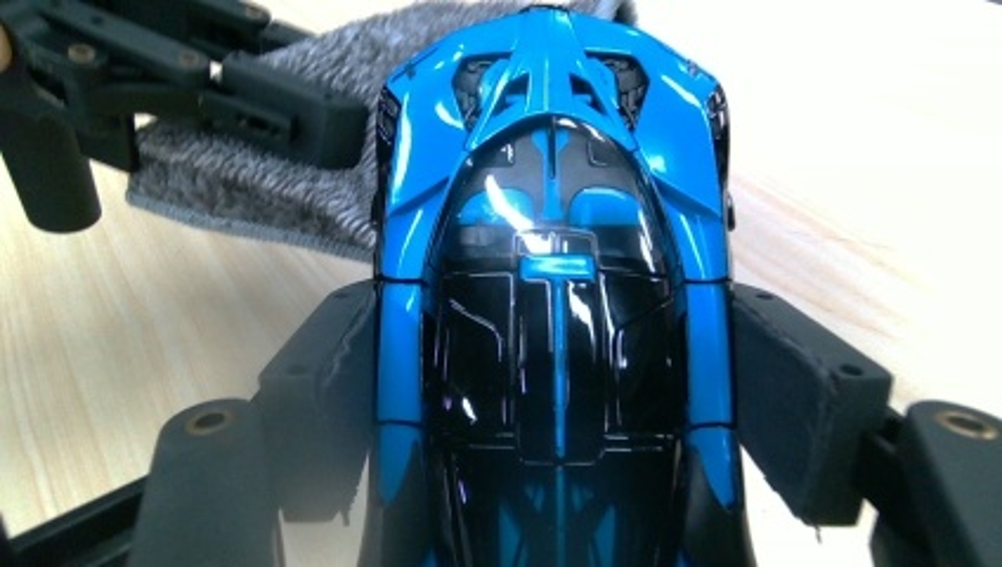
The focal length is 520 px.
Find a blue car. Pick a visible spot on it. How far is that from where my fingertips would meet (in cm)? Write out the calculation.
Where the fingertips would meet: at (540, 313), depth ~ 11.2 cm
Blue car: at (554, 461), depth ~ 7.8 cm
Ahead = object depth - fingertip depth = 7.8 - 11.2 = -3.4 cm
Right of the fingertips ~ -0.1 cm
Down from the fingertips ~ 2.0 cm
Total distance = sqrt(ahead**2 + right**2 + down**2) = sqrt((-3.4)**2 + (-0.1)**2 + 2.0**2) = 3.9 cm
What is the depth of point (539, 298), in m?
0.08
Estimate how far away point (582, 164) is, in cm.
8.2
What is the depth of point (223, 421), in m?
0.06
